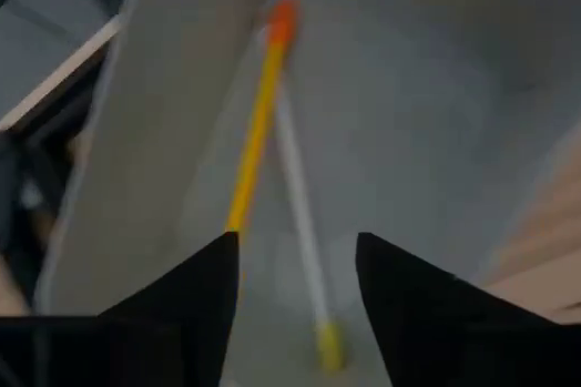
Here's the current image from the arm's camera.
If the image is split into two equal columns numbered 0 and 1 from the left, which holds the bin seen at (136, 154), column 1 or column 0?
Column 0.
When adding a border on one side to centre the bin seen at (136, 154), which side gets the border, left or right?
Left.
